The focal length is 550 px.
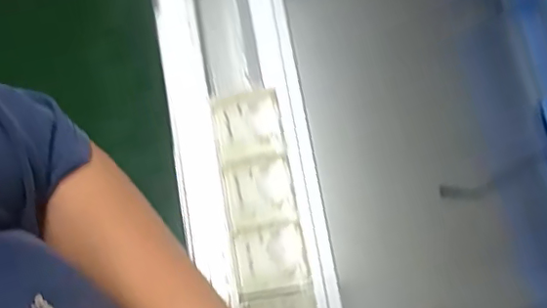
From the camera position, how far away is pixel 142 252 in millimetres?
328

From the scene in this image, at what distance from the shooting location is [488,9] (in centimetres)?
66.5

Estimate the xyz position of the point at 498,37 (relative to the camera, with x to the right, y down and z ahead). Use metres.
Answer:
(0.259, -0.134, 0.676)

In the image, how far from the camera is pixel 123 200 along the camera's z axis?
33.4cm

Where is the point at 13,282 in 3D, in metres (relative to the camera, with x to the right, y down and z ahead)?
(-0.113, 0.055, 0.228)

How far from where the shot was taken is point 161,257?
0.333 m

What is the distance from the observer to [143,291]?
1.063 ft

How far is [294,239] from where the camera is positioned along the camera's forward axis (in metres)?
0.410

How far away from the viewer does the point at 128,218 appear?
13.03 inches

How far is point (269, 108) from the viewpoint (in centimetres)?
43.1

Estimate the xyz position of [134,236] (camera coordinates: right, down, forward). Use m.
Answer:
(-0.085, 0.050, 0.329)

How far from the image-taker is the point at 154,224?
1.113 ft
